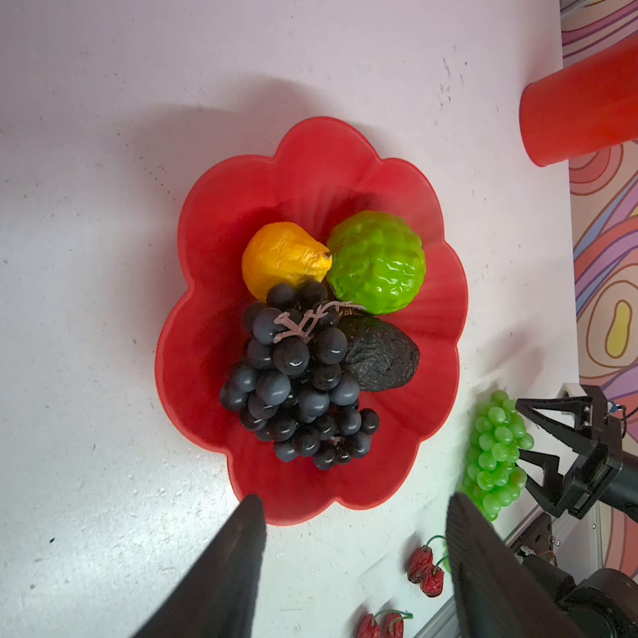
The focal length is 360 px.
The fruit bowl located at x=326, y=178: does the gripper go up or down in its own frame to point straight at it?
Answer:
Up
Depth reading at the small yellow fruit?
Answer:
Approximately 21.4 centimetres
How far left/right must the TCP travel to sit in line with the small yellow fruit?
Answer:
4.0 centimetres to the left
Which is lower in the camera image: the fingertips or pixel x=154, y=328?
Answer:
The fingertips
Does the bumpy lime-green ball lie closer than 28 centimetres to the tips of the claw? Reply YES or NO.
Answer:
YES
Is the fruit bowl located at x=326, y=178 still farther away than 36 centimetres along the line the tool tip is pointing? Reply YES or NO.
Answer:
NO
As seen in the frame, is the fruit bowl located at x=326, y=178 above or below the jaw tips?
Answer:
Above
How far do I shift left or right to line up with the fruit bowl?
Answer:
1.8 centimetres to the left
